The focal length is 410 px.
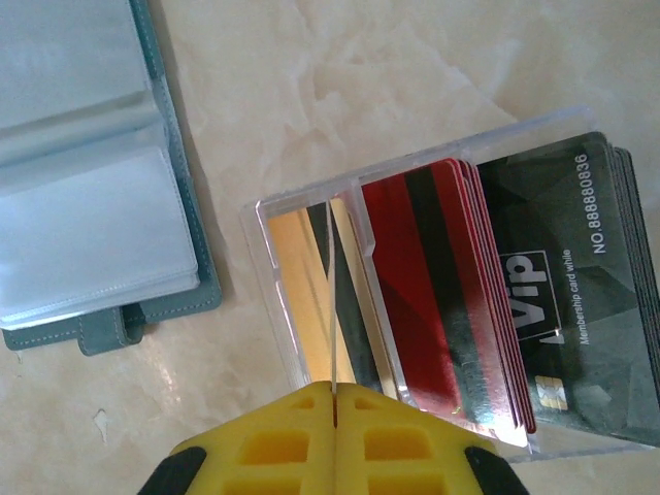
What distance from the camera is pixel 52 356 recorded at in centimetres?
19.0

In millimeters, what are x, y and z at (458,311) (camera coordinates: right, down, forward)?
(40, 19, 125)

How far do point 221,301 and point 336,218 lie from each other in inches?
3.01

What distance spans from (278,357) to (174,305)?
0.052 m

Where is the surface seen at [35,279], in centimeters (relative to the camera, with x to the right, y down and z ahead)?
(-12.6, 1.2, 17.2)

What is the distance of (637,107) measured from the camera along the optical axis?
16.7cm

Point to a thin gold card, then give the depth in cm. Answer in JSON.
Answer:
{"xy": [332, 310], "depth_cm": 14.6}

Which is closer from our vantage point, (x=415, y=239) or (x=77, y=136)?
(x=415, y=239)

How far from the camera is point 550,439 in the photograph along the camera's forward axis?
5.02 inches

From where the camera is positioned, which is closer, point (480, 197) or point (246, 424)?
point (246, 424)

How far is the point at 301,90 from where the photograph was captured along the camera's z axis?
0.172 m

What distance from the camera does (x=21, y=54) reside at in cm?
16.7

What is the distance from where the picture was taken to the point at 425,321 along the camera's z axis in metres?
0.134

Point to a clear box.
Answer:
(273,279)

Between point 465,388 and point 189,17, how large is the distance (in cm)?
18.2

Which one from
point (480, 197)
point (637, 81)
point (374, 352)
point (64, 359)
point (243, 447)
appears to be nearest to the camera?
point (243, 447)

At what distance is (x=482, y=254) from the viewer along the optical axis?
0.116 meters

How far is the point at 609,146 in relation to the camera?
0.337 ft

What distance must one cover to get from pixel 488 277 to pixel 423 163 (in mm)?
38
